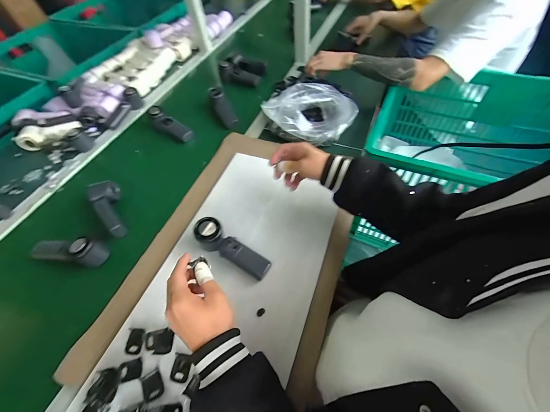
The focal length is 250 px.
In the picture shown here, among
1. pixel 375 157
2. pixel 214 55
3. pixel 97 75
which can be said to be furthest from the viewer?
pixel 214 55

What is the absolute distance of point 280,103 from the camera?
0.65 meters

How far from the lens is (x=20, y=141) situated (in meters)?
0.73

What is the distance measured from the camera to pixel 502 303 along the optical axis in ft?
0.55

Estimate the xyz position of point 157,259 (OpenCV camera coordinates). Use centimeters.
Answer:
(-32.7, 14.8, 68.4)

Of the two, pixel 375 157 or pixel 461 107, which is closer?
pixel 375 157

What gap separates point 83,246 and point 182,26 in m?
1.12

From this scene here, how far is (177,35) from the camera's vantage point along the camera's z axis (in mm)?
1114

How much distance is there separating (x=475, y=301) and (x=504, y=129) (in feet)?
3.04

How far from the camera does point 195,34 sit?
3.369 ft

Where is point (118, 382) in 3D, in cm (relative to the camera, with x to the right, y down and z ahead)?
(-24.2, 27.3, 38.0)

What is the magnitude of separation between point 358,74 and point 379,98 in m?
0.14

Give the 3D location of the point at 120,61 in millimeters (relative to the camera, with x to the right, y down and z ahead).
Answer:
(-616, -576, 984)

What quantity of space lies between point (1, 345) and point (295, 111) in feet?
3.30

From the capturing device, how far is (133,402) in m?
0.36

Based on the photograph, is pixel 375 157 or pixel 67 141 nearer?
pixel 375 157

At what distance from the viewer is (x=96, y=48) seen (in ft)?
4.45

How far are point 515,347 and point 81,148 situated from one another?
0.97 metres

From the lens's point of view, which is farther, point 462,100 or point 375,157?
point 462,100

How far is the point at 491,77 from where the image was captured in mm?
710

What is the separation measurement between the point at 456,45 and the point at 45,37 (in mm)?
1821

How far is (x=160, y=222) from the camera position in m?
0.77

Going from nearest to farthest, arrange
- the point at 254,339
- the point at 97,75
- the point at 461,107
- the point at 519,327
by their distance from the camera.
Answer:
1. the point at 519,327
2. the point at 254,339
3. the point at 461,107
4. the point at 97,75
